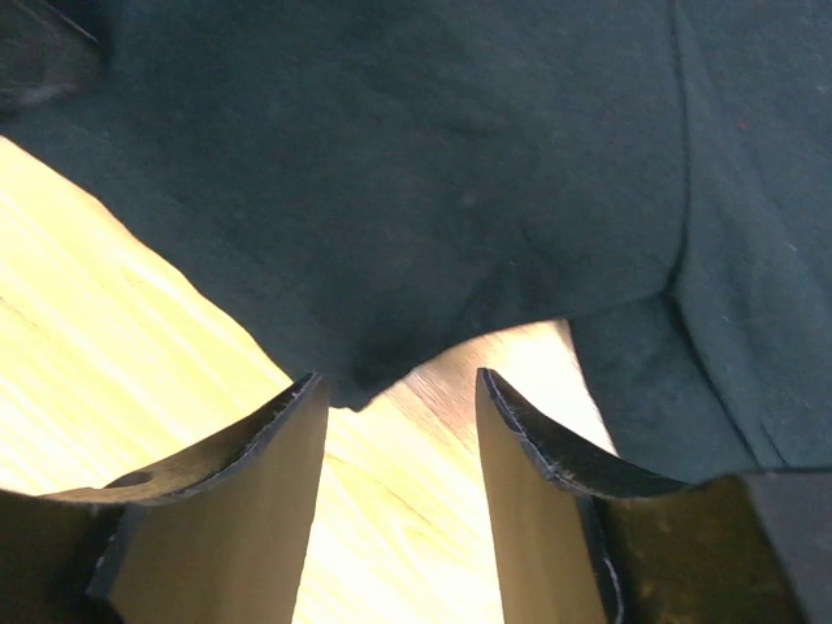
how far ahead of the gripper tips is the black cloth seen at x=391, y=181 along its axis
(Unit: inches) -> approximately 1.8 inches
